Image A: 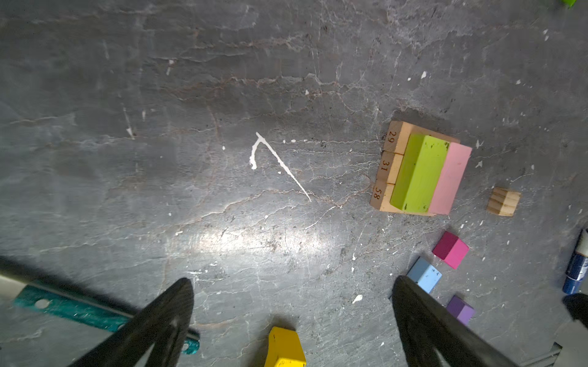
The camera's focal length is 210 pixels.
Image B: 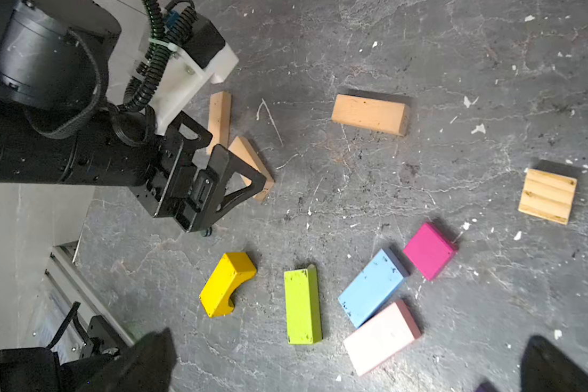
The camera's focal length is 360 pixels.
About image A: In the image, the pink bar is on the right.
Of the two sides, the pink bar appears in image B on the right.
